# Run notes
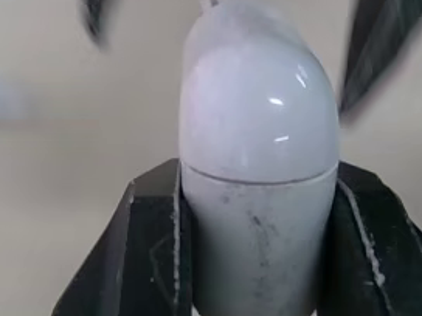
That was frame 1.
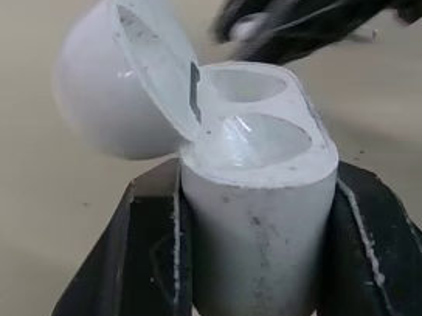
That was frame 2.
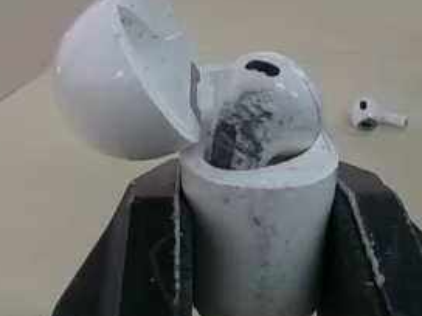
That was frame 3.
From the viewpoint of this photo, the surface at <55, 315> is 6.6 centimetres away.
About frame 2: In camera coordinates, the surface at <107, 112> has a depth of 6.6 centimetres.
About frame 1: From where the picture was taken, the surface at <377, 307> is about 6.4 centimetres away.
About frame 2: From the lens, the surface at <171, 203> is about 7.8 centimetres away.
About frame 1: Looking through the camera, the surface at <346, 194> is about 7.7 centimetres away.
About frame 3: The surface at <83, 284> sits 6.8 centimetres from the camera.
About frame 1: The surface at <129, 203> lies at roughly 7.5 centimetres from the camera.
